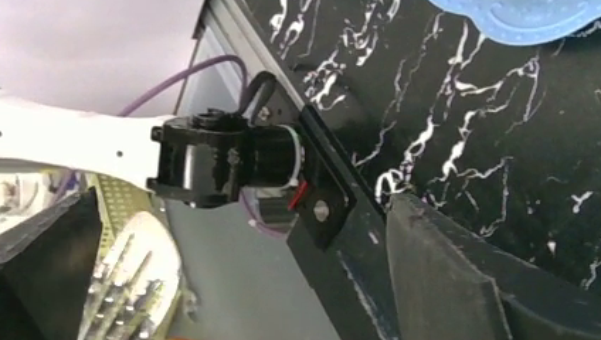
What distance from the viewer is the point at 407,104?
1.631ft

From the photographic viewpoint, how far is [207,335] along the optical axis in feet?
2.692

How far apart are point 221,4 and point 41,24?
0.752 ft

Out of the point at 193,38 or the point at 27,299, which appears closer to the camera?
the point at 27,299

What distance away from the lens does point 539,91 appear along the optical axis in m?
0.395

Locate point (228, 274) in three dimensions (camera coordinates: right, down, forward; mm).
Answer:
(-90, 128, 769)

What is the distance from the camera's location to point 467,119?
1.463ft

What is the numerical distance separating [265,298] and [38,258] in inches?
23.38

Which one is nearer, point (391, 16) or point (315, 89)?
point (391, 16)

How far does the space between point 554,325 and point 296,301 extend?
57.9cm

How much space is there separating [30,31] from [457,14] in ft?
1.780

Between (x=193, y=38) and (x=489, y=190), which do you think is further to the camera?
(x=193, y=38)

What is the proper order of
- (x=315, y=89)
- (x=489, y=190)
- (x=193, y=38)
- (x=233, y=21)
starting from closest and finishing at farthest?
(x=489, y=190), (x=315, y=89), (x=233, y=21), (x=193, y=38)

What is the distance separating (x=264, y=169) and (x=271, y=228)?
0.350 feet

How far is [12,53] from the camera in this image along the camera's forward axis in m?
0.754

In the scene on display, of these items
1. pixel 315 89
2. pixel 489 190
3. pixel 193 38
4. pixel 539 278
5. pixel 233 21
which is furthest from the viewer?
pixel 193 38

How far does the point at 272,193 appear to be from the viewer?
67.3 cm

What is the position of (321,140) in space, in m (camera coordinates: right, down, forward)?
(0.019, -0.029, 0.593)

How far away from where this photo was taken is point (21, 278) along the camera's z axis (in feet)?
0.331

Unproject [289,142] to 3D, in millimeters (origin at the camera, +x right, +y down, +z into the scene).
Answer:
(-11, -27, 598)

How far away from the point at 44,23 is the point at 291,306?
460mm

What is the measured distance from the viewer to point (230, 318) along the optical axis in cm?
76.7

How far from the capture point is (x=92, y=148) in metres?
0.538
